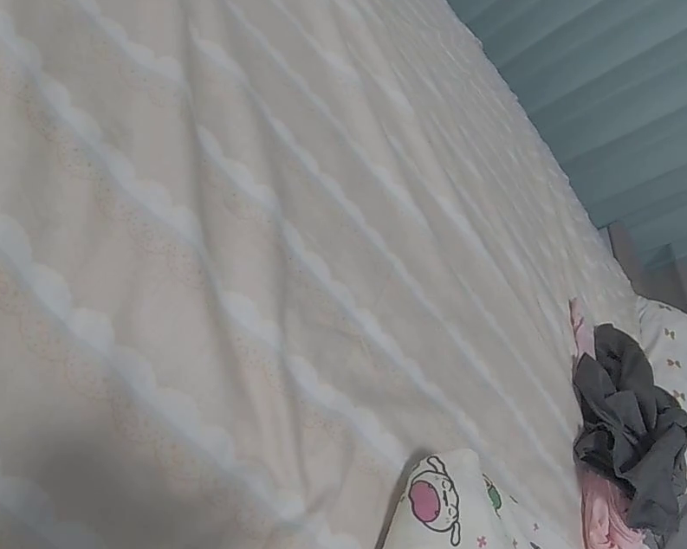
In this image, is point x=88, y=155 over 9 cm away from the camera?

Yes.

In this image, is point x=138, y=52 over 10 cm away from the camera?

Yes.

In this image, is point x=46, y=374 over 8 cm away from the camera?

Yes.

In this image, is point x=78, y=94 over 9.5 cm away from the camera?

Yes.

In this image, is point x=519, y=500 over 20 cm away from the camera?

Yes.

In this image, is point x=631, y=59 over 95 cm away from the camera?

Yes.

